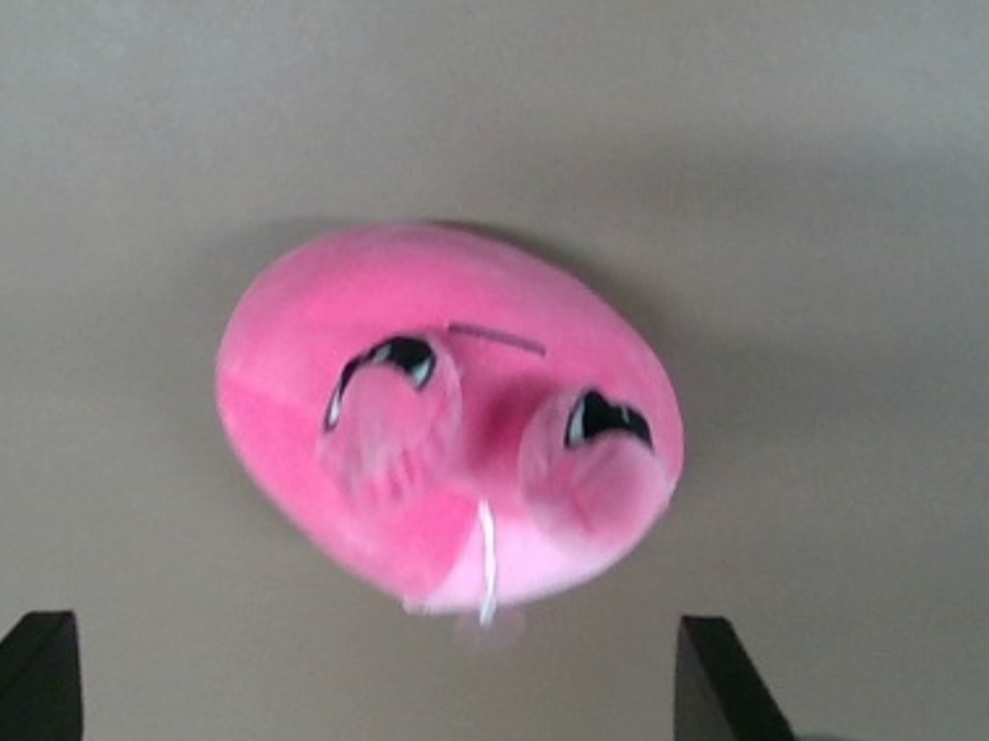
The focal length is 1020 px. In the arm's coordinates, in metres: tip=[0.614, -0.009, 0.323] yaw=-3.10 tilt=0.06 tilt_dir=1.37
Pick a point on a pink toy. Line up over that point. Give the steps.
Pink toy: at (465, 426)
Where the gripper would land: (413, 438)
Gap right in the image ≈ 0.016 m
Gap up in the image ≈ -0.007 m
Image right, in the arm's axes = (cos(yaw), sin(yaw)) = (cos(-3.10), sin(-3.10)) = (-0.999, -0.042)
Image up, in the arm's axes = (-sin(yaw), cos(yaw)) = (0.042, -0.999)
Move = gap right * image right + gap up * image up = 0.016 * (-0.999, -0.042) + (-0.007) * (0.042, -0.999) = (-0.016, 0.006) m
Target = tip + move = (0.614, -0.009) + (-0.016, 0.006) = (0.598, -0.003) m
Distance to move = sqrt((-0.016)^2 + 0.006^2) = 0.017 m
Lined up before the move (within 0.02 m)? 0.017 < 0.02, so yes
